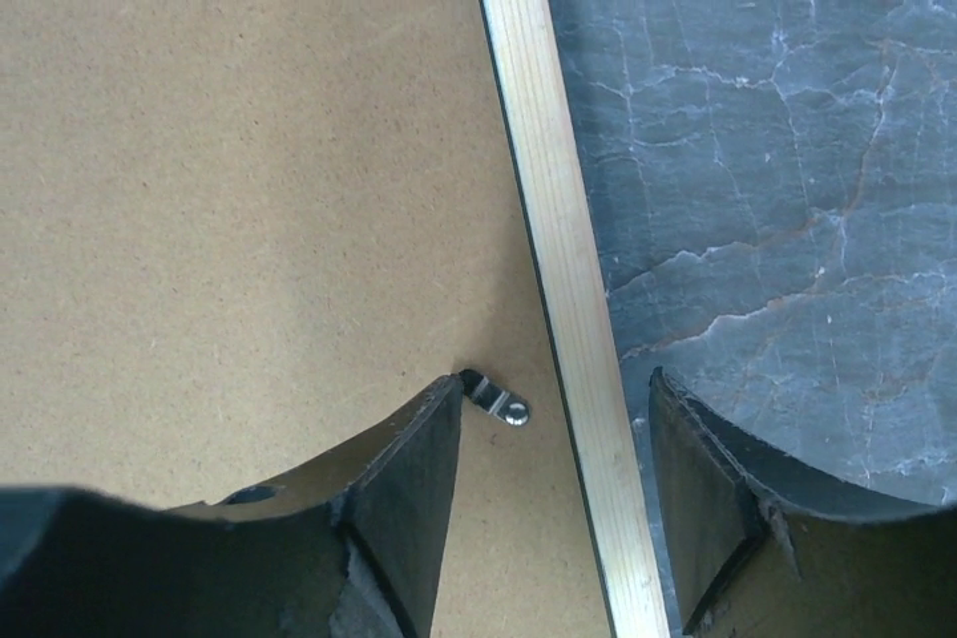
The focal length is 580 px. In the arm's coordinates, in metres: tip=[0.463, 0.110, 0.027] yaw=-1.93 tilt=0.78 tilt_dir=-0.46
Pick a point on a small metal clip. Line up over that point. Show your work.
Small metal clip: pixel (491, 398)
Going straight down, the gripper lands at: (554, 385)
Error right in the image ≈ -0.016 m
Error up in the image ≈ -0.006 m
Image right, in the arm's axes = (cos(yaw), sin(yaw)) = (cos(-1.93), sin(-1.93)) = (-0.352, -0.936)
Image up, in the arm's axes = (-sin(yaw), cos(yaw)) = (0.936, -0.352)
Move = error right * image right + error up * image up = -0.016 * (-0.352, -0.936) + (-0.006) * (0.936, -0.352) = (0.000, 0.017) m
Goal = tip + move = (0.463, 0.110) + (0.000, 0.017) = (0.463, 0.127) m
Distance to move = sqrt(0.000^2 + 0.017^2) = 0.017 m
Lined up already (within 0.02 m)? 0.017 < 0.02, so yes
